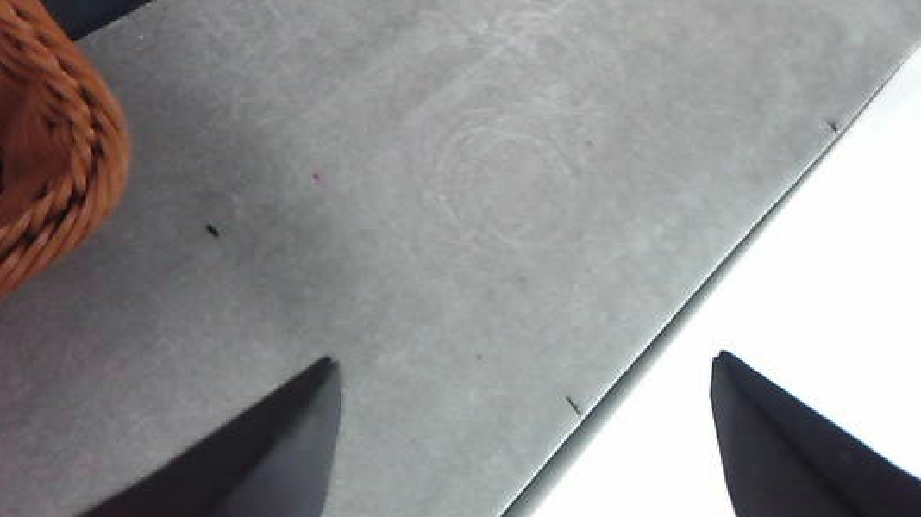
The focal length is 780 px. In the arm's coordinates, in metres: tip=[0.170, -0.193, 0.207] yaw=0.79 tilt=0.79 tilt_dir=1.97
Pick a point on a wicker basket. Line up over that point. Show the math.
Wicker basket: pixel (45, 135)
Spot straight below the gripper: (348, 441)
Offset right in the picture ≈ -0.104 m
Offset up in the picture ≈ 0.082 m
Picture right, in the arm's axes = (cos(yaw), sin(yaw)) = (cos(0.79), sin(0.79)) = (0.704, 0.710)
Picture up, in the arm's axes = (-sin(yaw), cos(yaw)) = (-0.710, 0.704)
Move = offset right · picture right + offset up · picture up = -0.104 · (0.704, 0.710) + 0.082 · (-0.710, 0.704) = (-0.131, -0.016) m
New position = tip + move = (0.170, -0.193) + (-0.131, -0.016) = (0.039, -0.209) m
Length of the move = √((-0.131)² + (-0.016)²) = 0.132 m
Lined up before moving (within 0.02 m)? 0.132 ≥ 0.02, so no
